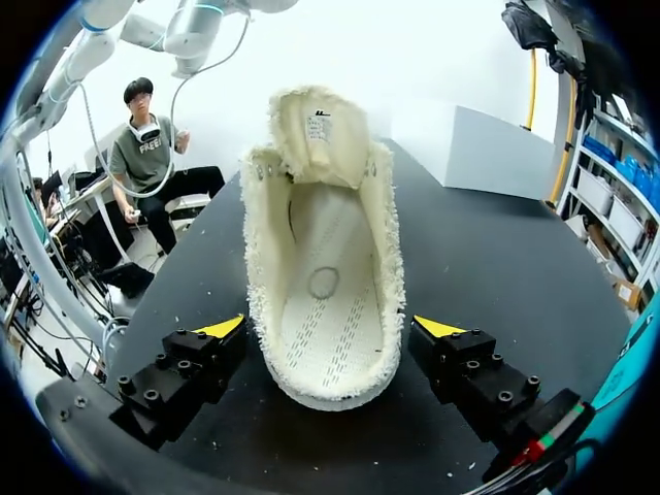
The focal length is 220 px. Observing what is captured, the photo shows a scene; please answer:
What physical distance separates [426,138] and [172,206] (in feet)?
4.907

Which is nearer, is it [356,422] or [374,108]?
[356,422]

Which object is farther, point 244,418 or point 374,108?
point 374,108

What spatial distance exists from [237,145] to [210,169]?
0.332 metres

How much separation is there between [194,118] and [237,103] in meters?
0.365

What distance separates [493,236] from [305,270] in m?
0.227

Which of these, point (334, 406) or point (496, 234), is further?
point (496, 234)

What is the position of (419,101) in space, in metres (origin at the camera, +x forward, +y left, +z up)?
(0.357, -0.182, 0.301)

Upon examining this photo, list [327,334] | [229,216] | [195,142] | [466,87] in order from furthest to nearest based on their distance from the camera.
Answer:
[195,142] → [466,87] → [229,216] → [327,334]

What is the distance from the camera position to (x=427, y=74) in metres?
1.010

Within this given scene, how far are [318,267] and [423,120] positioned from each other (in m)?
0.383

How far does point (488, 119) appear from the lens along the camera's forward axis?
9.28 inches

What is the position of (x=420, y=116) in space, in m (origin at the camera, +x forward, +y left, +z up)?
(0.371, -0.185, 0.271)

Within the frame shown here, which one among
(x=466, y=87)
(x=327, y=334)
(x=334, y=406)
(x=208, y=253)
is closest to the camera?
(x=334, y=406)

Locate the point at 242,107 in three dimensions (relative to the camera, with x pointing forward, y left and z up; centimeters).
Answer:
(117.4, 60.4, 93.3)

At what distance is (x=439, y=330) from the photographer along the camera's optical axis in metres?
0.084

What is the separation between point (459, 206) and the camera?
0.271 m

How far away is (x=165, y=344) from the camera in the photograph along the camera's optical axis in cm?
6.1

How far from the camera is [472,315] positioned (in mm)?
139

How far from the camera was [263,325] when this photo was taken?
88 millimetres

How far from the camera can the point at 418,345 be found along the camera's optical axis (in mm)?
92

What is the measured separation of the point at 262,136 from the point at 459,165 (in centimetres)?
139.6

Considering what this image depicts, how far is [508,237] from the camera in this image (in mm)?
213
